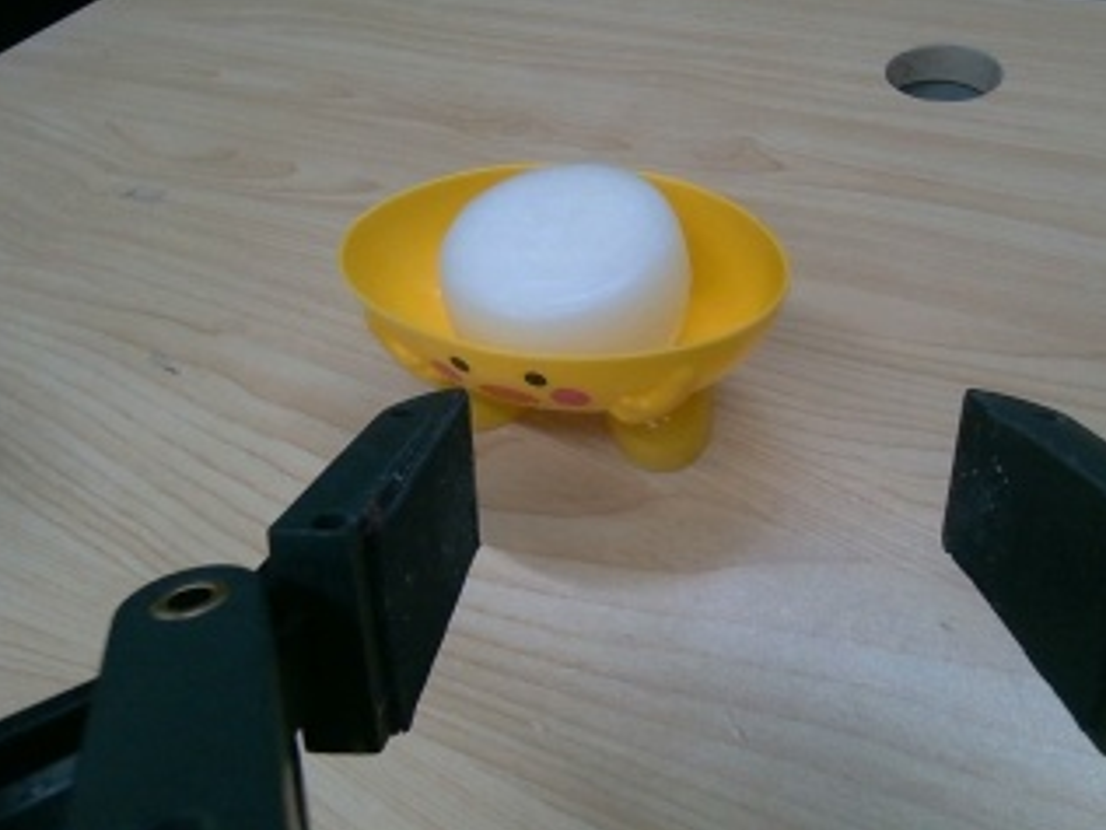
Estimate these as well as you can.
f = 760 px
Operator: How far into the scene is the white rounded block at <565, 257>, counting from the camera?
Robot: roughly 18.7 centimetres
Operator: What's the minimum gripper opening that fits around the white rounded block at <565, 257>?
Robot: roughly 6.4 centimetres
